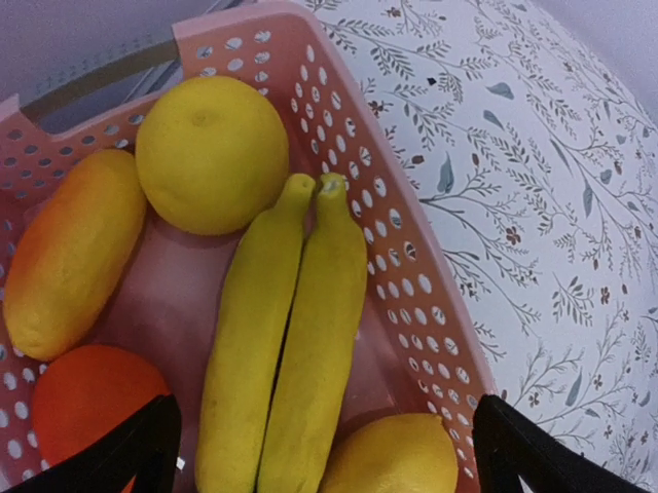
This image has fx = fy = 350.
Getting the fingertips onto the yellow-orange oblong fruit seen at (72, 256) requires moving 11.4 cm left, 2.6 cm up and 5.1 cm forward.
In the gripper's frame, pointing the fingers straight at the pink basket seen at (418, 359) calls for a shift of 4.8 cm right and 4.2 cm down.
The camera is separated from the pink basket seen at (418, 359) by 17.1 cm.
